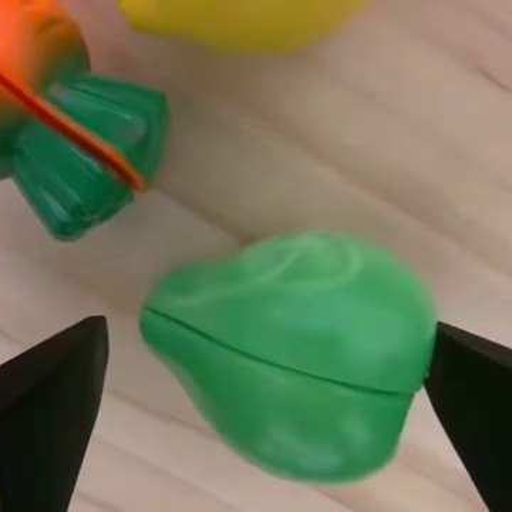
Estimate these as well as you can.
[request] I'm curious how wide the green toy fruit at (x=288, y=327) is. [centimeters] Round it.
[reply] 5
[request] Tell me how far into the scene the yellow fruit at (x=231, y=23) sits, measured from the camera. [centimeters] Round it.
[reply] 7
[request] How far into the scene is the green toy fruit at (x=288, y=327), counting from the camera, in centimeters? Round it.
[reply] 8
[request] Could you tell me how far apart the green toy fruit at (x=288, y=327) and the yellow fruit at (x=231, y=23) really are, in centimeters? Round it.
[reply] 5
